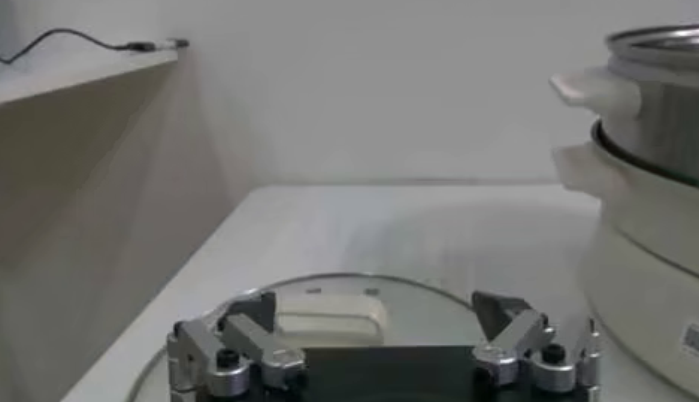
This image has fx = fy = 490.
Say the depth of the cover near x=435, y=298.
1. 43.4 cm
2. 87.5 cm
Answer: 1
What's the depth of the surface at x=475, y=232 in this frame?
1. 151.4 cm
2. 92.4 cm
3. 56.4 cm
4. 248.0 cm
Answer: 3
Give me the difference in range between the surface at x=97, y=24 and the surface at x=348, y=253, the first being farther.
1. 34.0 cm
2. 17.1 cm
Answer: 2
The surface at x=487, y=65 or the surface at x=223, y=151: which one is farther away from the camera?
1. the surface at x=223, y=151
2. the surface at x=487, y=65
Answer: 1
How far apart, point to point, are the cover near x=435, y=298 and the surface at x=468, y=142?
1. 31.2 cm
2. 17.0 cm
Answer: 1
Quick one: depth of the surface at x=634, y=263?
1. 4.7 cm
2. 9.0 cm
3. 17.3 cm
4. 33.2 cm
Answer: 4
For this image, determine the depth of the surface at x=468, y=142.
1. 272.8 cm
2. 34.1 cm
3. 68.2 cm
4. 136.5 cm
Answer: 3
